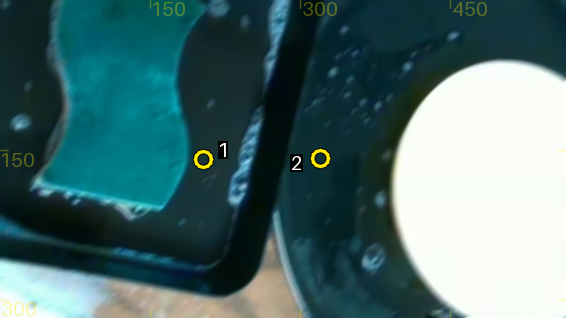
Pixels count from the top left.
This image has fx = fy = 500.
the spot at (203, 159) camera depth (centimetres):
29.5
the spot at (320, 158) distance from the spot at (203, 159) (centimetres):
8.3
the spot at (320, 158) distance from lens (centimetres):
33.7
